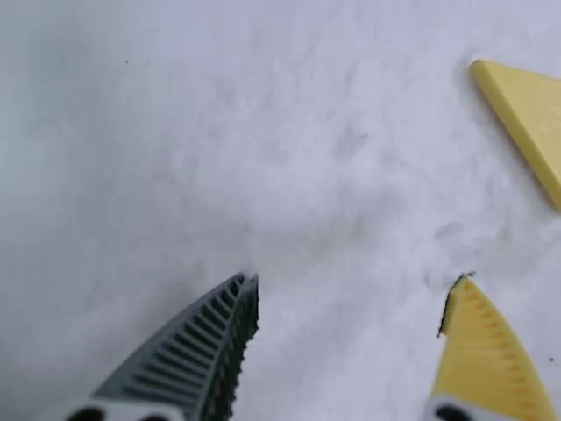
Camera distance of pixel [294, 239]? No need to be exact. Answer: 6 in.
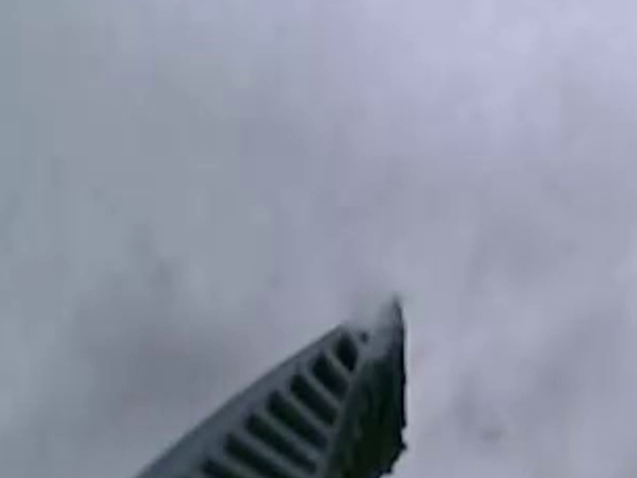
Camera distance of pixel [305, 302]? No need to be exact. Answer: 5 in.
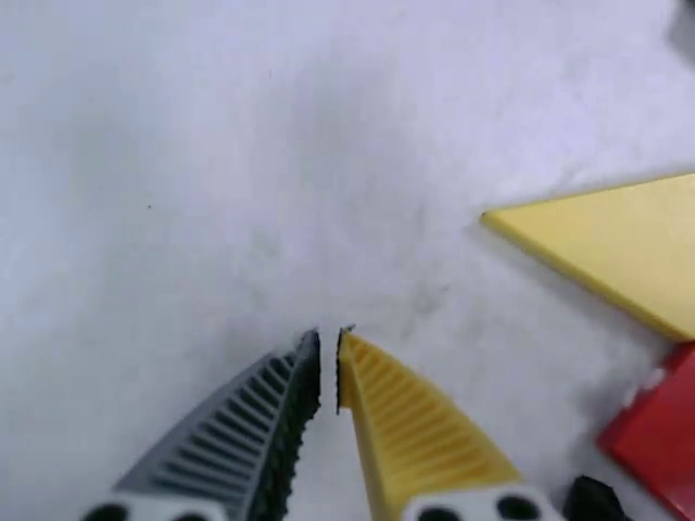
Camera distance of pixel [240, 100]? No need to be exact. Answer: 6 in.
